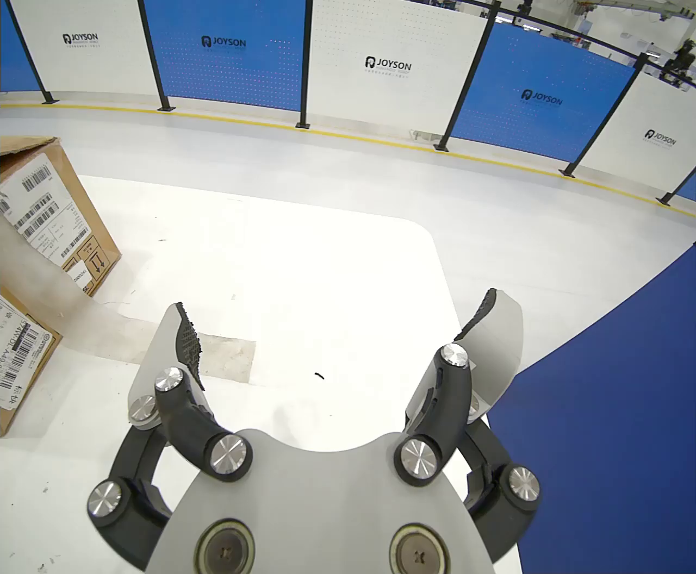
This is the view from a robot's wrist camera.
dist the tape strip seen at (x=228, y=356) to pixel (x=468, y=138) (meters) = 3.16
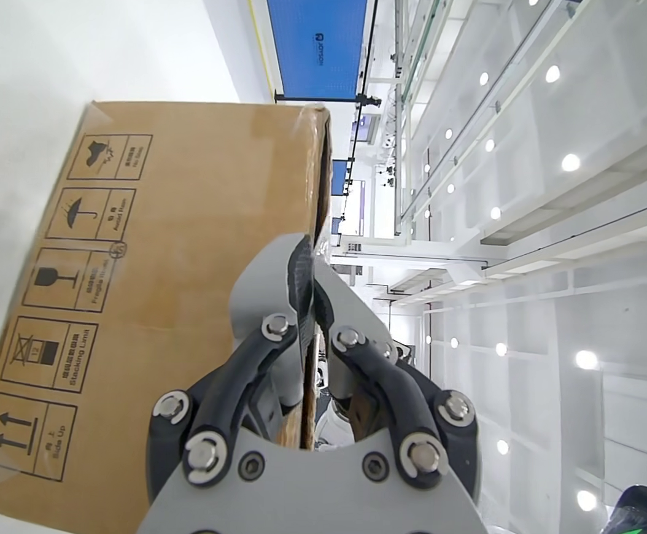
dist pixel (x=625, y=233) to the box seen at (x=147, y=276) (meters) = 5.14
